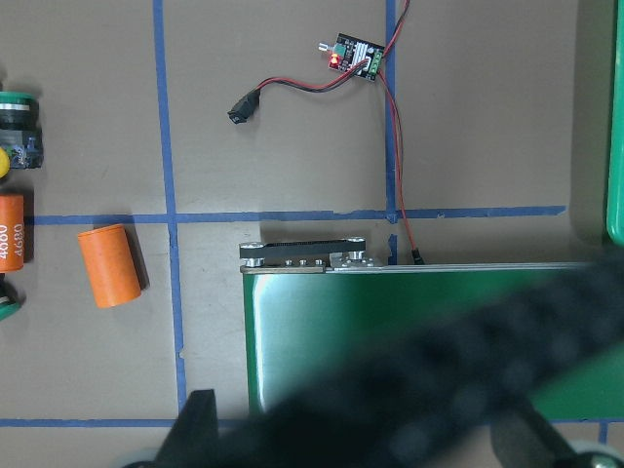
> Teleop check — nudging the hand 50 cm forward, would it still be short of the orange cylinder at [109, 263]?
No
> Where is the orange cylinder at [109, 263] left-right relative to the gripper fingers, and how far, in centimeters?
Should be 22.7 cm left.
